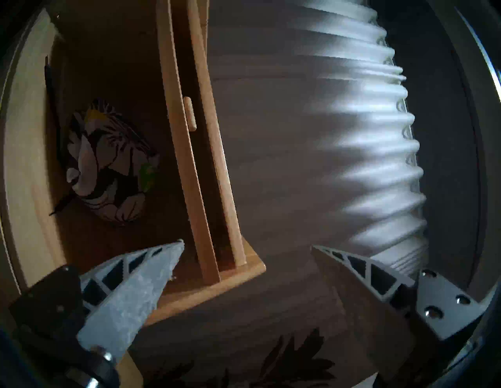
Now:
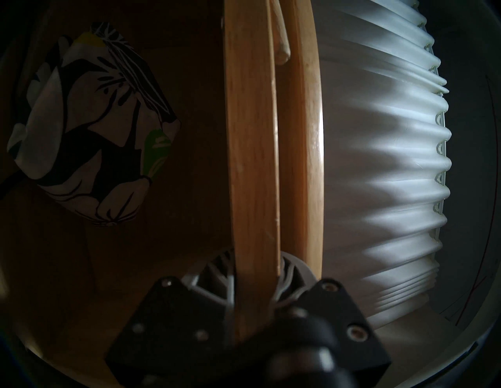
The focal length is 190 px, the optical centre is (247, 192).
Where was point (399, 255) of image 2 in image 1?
[384, 237]
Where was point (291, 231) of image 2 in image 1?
[218, 202]
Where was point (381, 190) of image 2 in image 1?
[352, 182]
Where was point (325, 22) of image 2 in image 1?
[277, 42]
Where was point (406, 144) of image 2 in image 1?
[369, 136]
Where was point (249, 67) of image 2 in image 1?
[178, 137]
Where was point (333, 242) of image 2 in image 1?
[317, 236]
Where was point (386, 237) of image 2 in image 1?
[367, 223]
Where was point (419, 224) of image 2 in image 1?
[397, 206]
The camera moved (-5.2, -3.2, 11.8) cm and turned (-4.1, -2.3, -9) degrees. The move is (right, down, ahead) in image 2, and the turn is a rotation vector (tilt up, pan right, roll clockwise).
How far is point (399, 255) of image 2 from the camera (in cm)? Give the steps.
Match in image 1: (384, 237)
Lens distortion: too large to triangulate
Depth ≈ 126.9 cm
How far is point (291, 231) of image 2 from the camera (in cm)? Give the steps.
Match in image 1: (218, 202)
Lens distortion: small
Without the rotation = (218, 202) rotated by (4.1, 2.3, 9) degrees = (226, 184)
Disparity in x = 226 - 291 = -65 px
Pixels from centre = 226 - 247 = -21 px
Depth = (focal length * move right - pixels from centre * move ahead) / disparity = (190 * (-5.2) - (-21) * 11.8) / (-65) = (-988 - (-247.8)) / (-65) = -740.2 / (-65) = 11.4 cm
